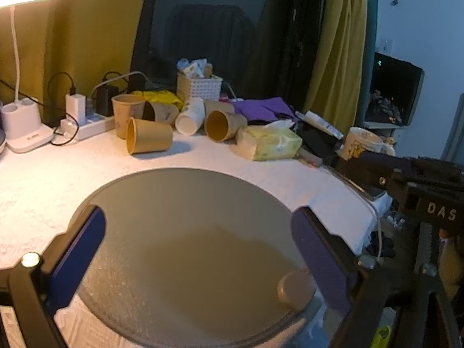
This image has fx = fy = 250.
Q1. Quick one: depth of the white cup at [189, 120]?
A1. Around 571 mm.

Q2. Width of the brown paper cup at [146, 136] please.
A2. Around 58 mm.

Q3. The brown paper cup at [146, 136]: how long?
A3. Around 90 mm.

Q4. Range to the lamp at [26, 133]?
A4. Around 433 mm.

